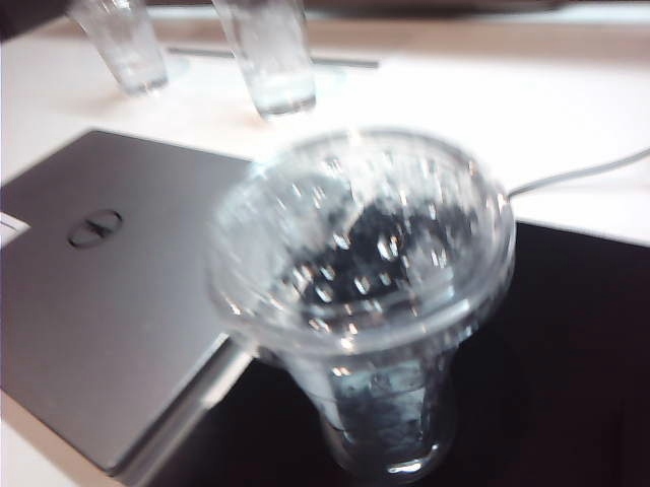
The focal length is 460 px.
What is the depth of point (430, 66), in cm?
49.9
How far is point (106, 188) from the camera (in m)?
0.40
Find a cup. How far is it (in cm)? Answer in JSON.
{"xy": [118, 27], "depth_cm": 53.8}
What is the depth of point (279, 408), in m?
0.23
